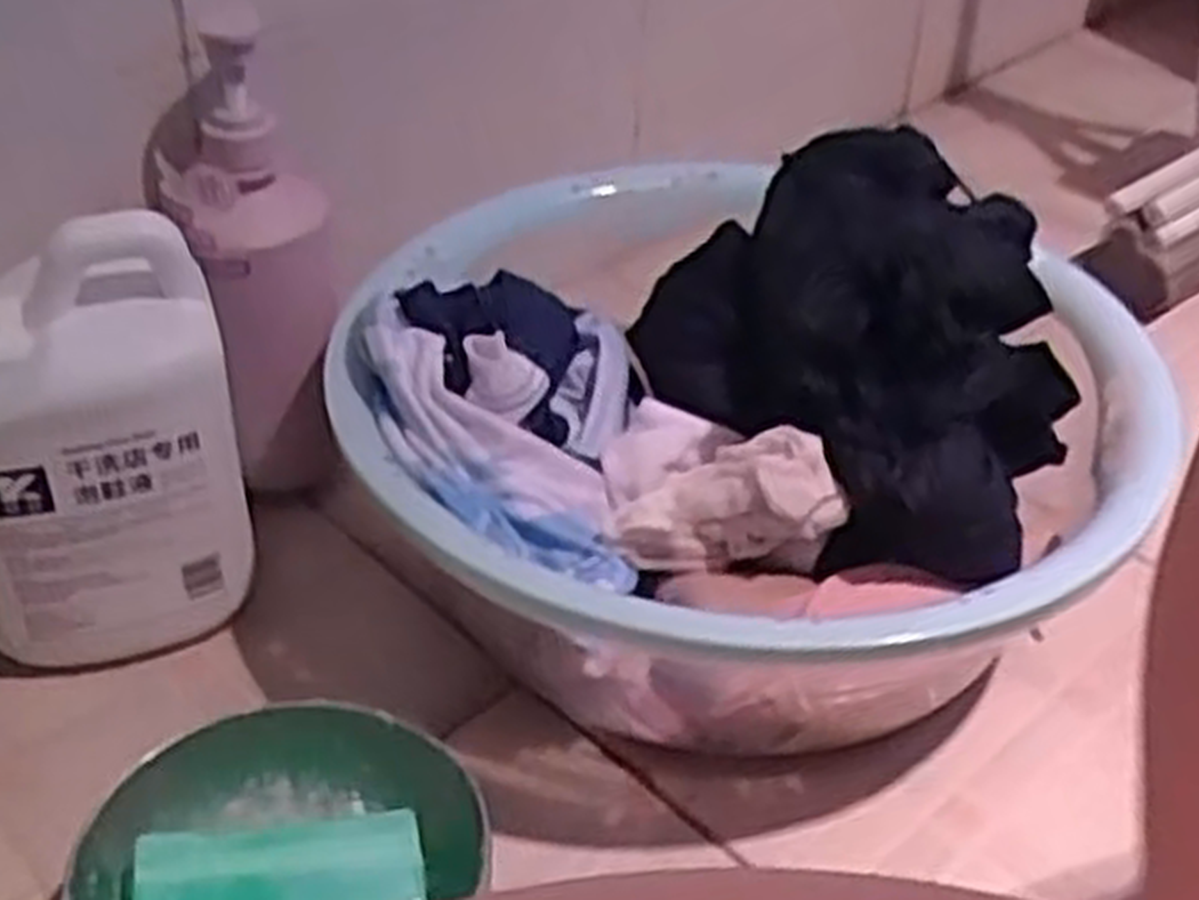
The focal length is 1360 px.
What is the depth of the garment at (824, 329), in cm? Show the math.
Edges: (719, 224), (1019, 569)
True size ≈ 22.0 cm
Apparent size = √((1019 - 719)² + (569 - 224)²) = 457 px
Distance = focal length × true size / apparent size = 1360 × 22.0 / 457 = 65.5 cm
